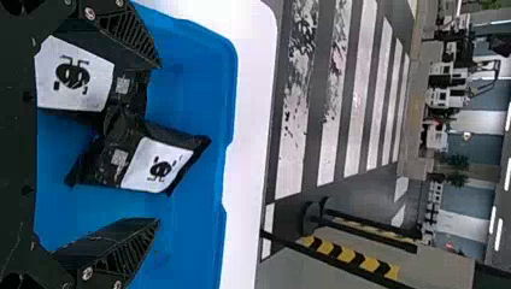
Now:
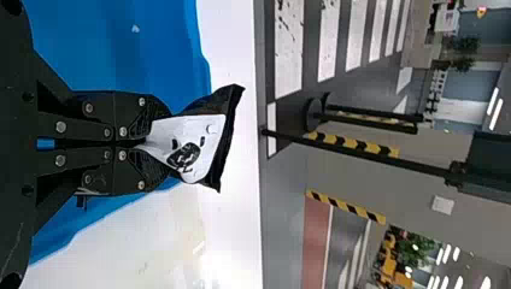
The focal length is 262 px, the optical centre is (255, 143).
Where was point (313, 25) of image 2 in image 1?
[315, 135]
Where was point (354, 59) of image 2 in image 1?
[352, 167]
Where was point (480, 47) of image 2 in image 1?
[471, 165]
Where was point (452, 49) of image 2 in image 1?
[445, 164]
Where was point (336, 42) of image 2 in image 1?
[336, 151]
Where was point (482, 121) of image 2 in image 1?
[486, 239]
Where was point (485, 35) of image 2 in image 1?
[473, 155]
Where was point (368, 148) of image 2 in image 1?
[364, 264]
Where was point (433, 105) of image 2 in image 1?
[432, 216]
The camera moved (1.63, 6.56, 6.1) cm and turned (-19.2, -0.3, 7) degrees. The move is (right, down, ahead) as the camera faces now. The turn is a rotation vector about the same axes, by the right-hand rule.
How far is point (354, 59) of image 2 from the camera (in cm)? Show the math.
Same point in image 1: (352, 167)
Lens distortion: small
Without the rotation = (352, 167) rotated by (19.2, 0.3, -7) degrees = (354, 65)
Shift in y = 65 - 59 = 6 px, too small to triangulate
Depth by eye: about 316.1 cm
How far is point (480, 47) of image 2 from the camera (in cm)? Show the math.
Same point in image 1: (471, 165)
Lens distortion: small
Without the rotation = (471, 165) rotated by (19.2, 0.3, -7) degrees = (479, 47)
Shift in x = 479 - 480 = -1 px, too small to triangulate
Depth by eye: about 898.0 cm
